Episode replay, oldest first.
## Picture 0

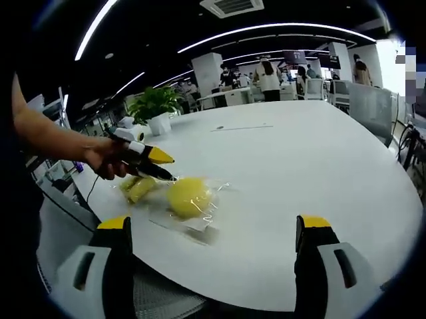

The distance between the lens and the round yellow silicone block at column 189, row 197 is 23.1 cm.
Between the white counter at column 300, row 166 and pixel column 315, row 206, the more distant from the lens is the white counter at column 300, row 166.
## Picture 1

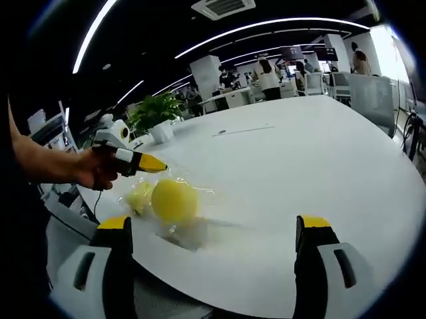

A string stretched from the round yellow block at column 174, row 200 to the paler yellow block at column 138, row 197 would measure 16.4 cm.
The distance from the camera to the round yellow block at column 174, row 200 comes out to 22.1 cm.
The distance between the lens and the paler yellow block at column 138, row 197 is 31.7 cm.
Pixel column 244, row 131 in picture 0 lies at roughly 54.6 cm from the camera.
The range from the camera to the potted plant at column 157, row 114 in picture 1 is 78.5 cm.
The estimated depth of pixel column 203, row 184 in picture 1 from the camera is 35.3 cm.
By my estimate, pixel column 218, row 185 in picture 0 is 30.5 cm from the camera.
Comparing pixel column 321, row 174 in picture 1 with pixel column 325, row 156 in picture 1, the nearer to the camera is pixel column 321, row 174 in picture 1.
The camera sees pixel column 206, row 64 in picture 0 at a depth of 497.2 cm.
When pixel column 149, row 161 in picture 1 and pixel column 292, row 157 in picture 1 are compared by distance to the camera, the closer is pixel column 149, row 161 in picture 1.
